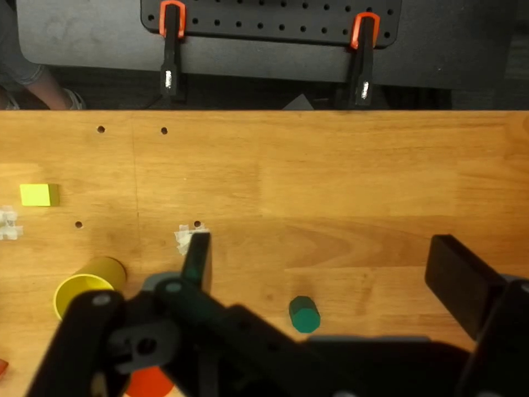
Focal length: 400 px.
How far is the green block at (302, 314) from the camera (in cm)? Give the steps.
Physical size ≈ 3.9 cm
Edge pixels: (290, 319), (317, 310)
Size in the image = √((317 - 290)² + (319 - 310)²) = 28 px
Distance = focal length × physical size / size in the image = 400 × 3.9 / 28 = 55.7 cm
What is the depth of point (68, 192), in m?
0.534
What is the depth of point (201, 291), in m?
0.115
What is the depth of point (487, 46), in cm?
49.6
